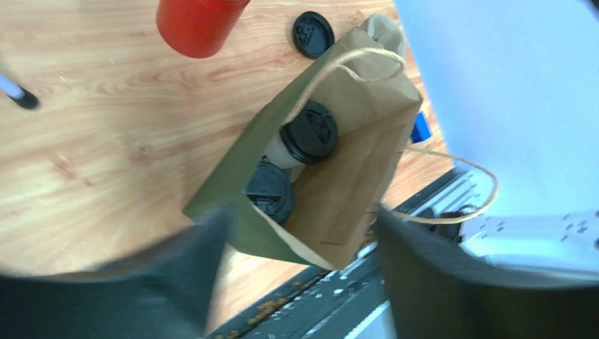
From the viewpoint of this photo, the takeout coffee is 16.0 inches away.
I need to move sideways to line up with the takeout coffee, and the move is 0.2 inches right.
